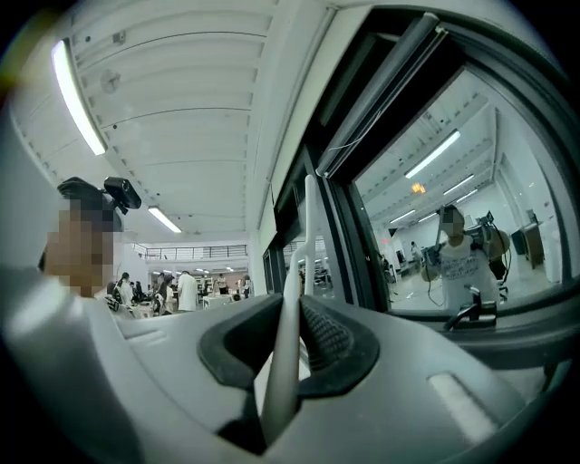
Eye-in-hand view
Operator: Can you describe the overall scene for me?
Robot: A fisheye view from a gripper shows a large bright indoor space with a white ceiling and strip lights. A person with a device on their head stands at the left, with more people in the background. On the right is a dark-framed glass panel that shows a reflection of someone in a light top.
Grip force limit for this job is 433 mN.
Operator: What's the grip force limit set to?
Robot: The grip force limit is 433 mN.
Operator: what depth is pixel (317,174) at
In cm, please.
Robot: 66.4 centimetres.
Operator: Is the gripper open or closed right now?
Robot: It's mostly closed, with its dark jaws pinched around a thin pale rod-like piece.
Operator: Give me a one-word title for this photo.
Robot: Workshop
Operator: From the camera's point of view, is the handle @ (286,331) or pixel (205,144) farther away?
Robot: Pixel (205,144).
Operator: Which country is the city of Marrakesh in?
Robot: Marrakesh is in Morocco.
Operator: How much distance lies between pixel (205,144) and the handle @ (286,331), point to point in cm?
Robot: 205.3 centimetres.
